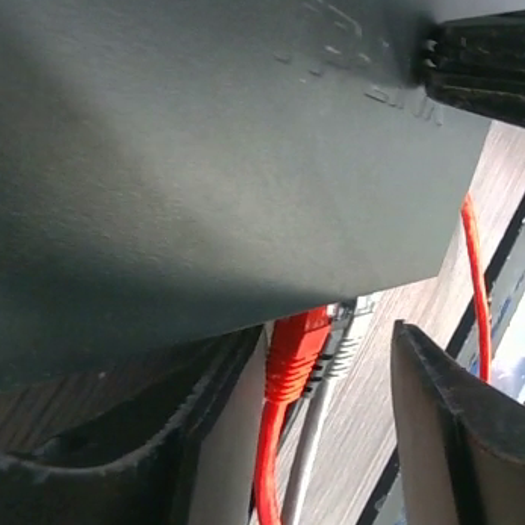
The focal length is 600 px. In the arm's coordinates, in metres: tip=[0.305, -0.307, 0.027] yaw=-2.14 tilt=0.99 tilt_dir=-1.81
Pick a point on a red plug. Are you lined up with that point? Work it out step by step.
Red plug: pixel (295, 353)
Where the gripper would land if lowered straight down: (320, 327)
Gap right in the image ≈ -0.009 m
Gap up in the image ≈ -0.002 m
Image right, in the arm's axes = (cos(yaw), sin(yaw)) = (cos(-2.14), sin(-2.14)) = (-0.539, -0.842)
Image up, in the arm's axes = (-sin(yaw), cos(yaw)) = (0.842, -0.539)
Move = gap right * image right + gap up * image up = -0.009 * (-0.539, -0.842) + (-0.002) * (0.842, -0.539) = (0.003, 0.009) m
New position = tip + move = (0.305, -0.307) + (0.003, 0.009) = (0.308, -0.298) m
Distance to move = sqrt(0.003^2 + 0.009^2) = 0.009 m
Lined up (within 0.02 m)? 0.009 < 0.02, so yes
